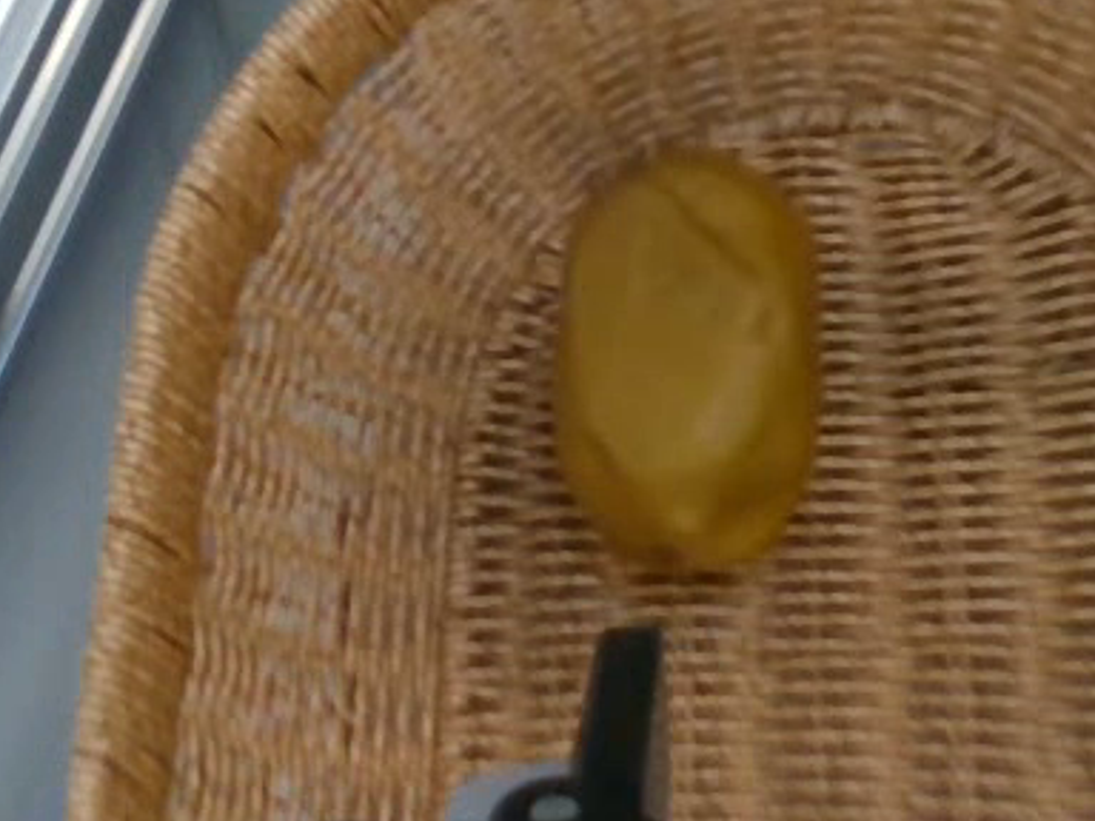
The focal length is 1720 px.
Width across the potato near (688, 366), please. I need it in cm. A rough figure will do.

5 cm

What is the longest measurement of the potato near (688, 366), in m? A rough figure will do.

0.09 m

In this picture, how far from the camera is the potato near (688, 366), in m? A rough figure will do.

0.33 m

